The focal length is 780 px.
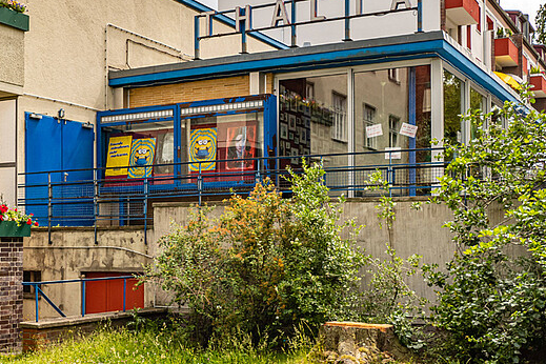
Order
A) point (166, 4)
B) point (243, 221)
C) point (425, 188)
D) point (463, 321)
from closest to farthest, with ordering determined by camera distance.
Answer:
point (463, 321) < point (243, 221) < point (425, 188) < point (166, 4)

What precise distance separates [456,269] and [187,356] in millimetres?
3545

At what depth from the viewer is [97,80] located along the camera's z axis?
60.4 ft

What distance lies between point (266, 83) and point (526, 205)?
28.5 ft

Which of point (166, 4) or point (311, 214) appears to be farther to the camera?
point (166, 4)

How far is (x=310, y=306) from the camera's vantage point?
1040cm

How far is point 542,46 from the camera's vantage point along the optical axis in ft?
144

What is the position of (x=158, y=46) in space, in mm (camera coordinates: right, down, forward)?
(-3125, -3689, 21103)

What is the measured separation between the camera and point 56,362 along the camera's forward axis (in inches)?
384

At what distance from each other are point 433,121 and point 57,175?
7946 mm

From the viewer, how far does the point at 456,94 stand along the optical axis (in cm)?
1630

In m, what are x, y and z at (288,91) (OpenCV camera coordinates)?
(0.33, -1.93, 16.63)

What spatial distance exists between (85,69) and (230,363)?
10.4 m

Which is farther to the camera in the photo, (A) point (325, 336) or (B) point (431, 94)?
(B) point (431, 94)

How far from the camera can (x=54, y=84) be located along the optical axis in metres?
16.9

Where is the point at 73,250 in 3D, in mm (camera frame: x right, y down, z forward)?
(-3773, 1304, 14495)

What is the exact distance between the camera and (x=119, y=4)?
19461mm

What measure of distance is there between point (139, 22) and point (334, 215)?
36.9 feet

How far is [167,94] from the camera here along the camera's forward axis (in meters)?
18.1

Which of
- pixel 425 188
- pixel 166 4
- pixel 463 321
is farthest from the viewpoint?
pixel 166 4

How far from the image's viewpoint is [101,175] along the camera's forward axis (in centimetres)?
1788

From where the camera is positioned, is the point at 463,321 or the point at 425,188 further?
the point at 425,188

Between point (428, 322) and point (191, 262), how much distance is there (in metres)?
3.46
